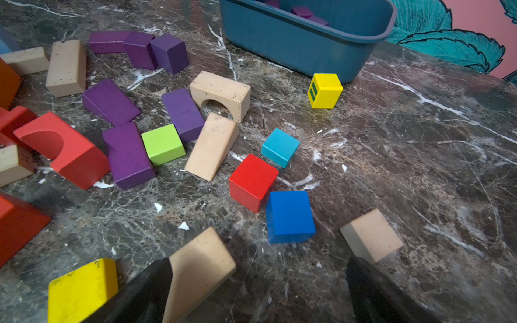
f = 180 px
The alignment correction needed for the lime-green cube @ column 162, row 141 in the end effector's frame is 3.5 in to the left and 1.2 in up.
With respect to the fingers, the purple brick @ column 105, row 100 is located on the left.
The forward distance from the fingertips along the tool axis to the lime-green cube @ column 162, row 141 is 3.9 in.
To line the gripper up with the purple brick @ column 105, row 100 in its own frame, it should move 6.1 in to the left and 2.4 in up.
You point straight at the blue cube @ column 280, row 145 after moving 0.9 in to the right and 1.0 in up.
